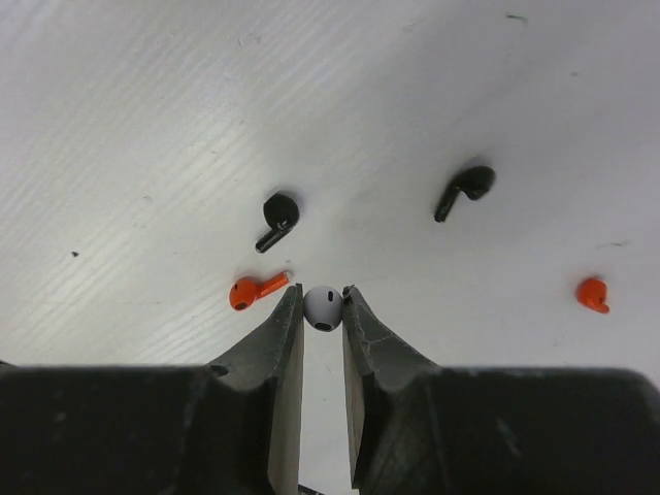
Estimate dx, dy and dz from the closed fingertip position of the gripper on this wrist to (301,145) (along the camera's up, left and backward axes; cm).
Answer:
(5.8, 1.0, -1.3)

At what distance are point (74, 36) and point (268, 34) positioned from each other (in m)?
0.064

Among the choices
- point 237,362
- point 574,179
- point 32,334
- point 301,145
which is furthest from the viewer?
point 32,334

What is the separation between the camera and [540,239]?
20.5cm

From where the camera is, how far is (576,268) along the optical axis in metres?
0.220

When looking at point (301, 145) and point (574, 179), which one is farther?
point (574, 179)

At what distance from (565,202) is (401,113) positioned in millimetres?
96

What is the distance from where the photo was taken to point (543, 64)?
0.492ft

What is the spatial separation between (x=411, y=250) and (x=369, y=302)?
0.041 metres

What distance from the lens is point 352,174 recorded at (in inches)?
6.78

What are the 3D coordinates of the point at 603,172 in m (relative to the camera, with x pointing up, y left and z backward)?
(0.035, -0.125, -0.182)

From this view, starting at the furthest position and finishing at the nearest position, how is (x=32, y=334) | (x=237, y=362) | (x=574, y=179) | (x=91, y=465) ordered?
(x=32, y=334) > (x=574, y=179) > (x=237, y=362) > (x=91, y=465)

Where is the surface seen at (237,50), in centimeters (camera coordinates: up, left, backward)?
(6.9, 3.2, -13.8)

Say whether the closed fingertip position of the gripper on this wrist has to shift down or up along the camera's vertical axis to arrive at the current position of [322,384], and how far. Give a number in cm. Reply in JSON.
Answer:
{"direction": "down", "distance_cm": 7.3}

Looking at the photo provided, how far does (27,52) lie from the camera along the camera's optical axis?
13.3 cm

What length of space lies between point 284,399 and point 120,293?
171mm

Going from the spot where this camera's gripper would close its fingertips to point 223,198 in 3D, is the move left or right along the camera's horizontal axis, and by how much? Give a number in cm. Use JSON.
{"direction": "left", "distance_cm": 4.4}

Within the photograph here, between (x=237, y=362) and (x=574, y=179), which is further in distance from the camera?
(x=574, y=179)

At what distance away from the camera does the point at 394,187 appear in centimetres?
17.8

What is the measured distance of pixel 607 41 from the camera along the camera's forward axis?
0.482ft

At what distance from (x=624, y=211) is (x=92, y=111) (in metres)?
0.241

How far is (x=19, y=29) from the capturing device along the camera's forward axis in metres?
0.129

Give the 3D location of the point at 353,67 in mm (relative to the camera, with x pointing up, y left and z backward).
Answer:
(66, -8, -145)

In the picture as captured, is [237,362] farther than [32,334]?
No

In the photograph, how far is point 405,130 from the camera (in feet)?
0.531

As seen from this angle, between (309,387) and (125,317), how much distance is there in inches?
4.90

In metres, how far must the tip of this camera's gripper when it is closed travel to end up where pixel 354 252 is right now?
0.054
